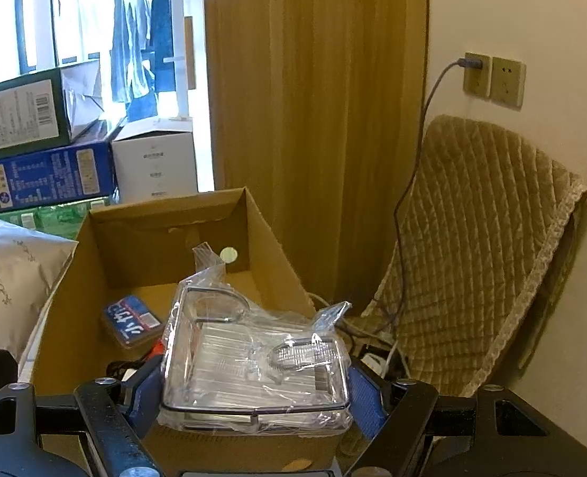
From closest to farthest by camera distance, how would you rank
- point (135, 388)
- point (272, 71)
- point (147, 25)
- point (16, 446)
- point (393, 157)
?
point (16, 446) → point (135, 388) → point (272, 71) → point (393, 157) → point (147, 25)

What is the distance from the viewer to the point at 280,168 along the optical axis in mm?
872

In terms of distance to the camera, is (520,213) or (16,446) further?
(520,213)

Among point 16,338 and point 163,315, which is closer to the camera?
point 16,338

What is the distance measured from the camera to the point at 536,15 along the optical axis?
20.02 inches

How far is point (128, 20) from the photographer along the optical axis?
1838 millimetres

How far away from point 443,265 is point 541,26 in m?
0.51

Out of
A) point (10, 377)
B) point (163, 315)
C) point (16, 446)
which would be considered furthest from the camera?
point (163, 315)

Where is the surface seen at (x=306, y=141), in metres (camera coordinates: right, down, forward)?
(0.031, -0.213, 0.860)

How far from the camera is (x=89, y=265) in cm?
42.9

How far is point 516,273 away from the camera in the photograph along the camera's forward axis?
57.9 cm

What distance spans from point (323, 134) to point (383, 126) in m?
0.15

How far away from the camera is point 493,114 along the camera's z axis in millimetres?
683

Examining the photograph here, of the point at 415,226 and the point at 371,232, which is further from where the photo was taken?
the point at 371,232

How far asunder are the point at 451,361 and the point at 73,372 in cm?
68.8

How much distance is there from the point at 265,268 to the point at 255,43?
51.0cm

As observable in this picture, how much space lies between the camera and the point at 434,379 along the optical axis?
0.78m

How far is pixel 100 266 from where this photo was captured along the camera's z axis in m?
0.48

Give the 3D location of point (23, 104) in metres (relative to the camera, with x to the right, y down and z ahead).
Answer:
(-0.407, -0.217, 0.483)

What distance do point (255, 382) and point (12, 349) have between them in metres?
0.11

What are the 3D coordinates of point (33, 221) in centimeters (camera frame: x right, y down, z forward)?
(-43.3, -3.6, 56.2)

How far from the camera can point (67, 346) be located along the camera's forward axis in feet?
1.01

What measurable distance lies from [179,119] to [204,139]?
0.14m
